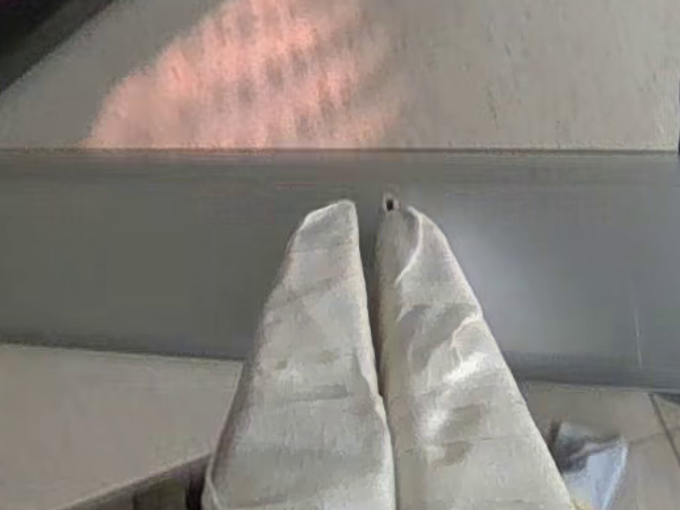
Question: Is it more than 80 cm from the camera to the point at (575, 30)? Answer yes or no.
Answer: No

Question: Please compute the straight-line distance between the point at (19, 368) and the point at (142, 134). A rough figure will do.
Answer: 15 cm

Question: I'd like the distance from the camera to the point at (186, 19). A rough figure will do.
Answer: 42 cm

Question: How far does the camera sit from the point at (332, 65)? A rough figure will do.
Answer: 41 cm

Question: distance from the point at (236, 121) to the point at (575, 30)? A rough figure will do.
Answer: 16 cm

Question: depth from camera for the point at (19, 368)
A rough figure will do.
Answer: 45 cm

Question: Can you estimate how far the point at (617, 504) is from the point at (186, 19)? A rough figure will do.
Answer: 32 cm

